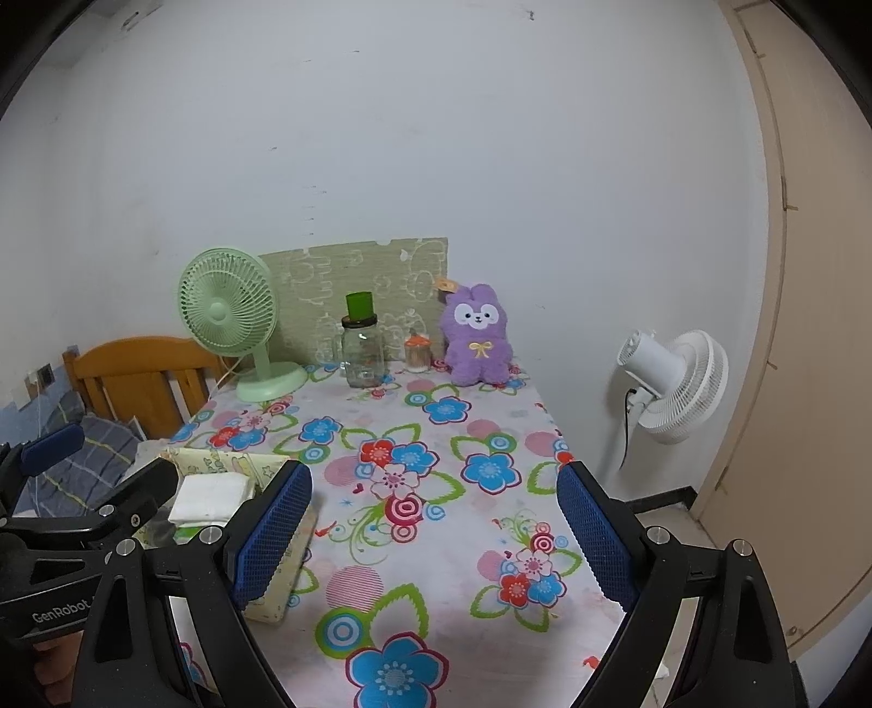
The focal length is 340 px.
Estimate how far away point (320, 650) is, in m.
0.207
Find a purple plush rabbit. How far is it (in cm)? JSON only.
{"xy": [473, 318], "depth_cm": 66.2}
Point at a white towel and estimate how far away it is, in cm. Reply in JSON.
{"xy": [207, 500], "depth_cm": 25.5}
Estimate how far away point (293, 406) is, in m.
0.610
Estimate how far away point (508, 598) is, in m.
0.259
